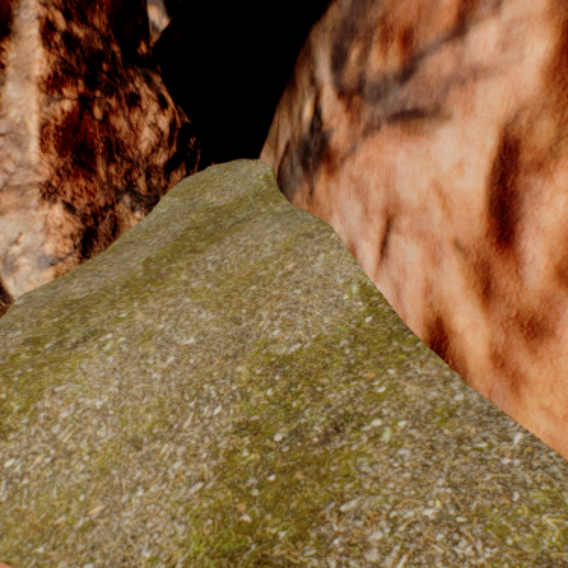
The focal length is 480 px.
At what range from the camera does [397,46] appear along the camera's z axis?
4.70 metres

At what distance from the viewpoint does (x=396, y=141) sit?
4733mm

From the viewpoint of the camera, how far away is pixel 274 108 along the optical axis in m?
8.20

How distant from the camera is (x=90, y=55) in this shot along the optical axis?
22.3 ft

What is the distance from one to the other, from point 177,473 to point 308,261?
2.80m

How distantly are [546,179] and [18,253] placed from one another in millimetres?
6400

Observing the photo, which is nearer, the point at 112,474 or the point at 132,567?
the point at 132,567

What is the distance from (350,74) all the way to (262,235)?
2115 mm

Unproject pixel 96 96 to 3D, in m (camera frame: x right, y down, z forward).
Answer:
(-2.75, -2.70, 7.07)

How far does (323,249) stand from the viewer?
581 cm

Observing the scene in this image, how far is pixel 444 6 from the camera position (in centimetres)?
406

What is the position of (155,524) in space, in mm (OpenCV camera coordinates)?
(-1030, 1922, 3656)

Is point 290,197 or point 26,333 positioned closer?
point 26,333

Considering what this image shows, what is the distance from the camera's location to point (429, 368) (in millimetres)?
4125

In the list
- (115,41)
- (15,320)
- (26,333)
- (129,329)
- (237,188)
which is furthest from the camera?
(237,188)

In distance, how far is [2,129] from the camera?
6208 mm

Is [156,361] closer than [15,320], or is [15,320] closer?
[156,361]

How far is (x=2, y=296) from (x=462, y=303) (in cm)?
586

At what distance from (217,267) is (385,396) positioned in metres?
2.76

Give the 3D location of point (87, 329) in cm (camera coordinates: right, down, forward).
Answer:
(-230, 54, 545)

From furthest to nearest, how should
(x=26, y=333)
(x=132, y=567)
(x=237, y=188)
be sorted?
1. (x=237, y=188)
2. (x=26, y=333)
3. (x=132, y=567)

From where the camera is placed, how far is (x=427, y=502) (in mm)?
3091

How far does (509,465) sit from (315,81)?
5.22 meters
